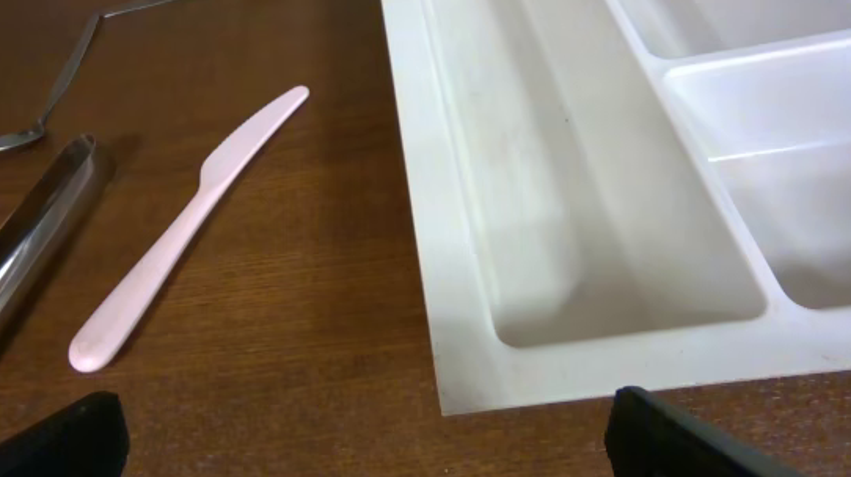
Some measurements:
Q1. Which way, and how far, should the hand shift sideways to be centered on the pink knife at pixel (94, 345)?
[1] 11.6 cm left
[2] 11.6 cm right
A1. 1

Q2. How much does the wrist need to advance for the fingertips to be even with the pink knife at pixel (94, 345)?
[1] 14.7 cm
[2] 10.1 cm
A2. 2

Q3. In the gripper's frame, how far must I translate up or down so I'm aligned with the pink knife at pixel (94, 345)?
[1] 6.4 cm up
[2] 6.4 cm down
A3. 2

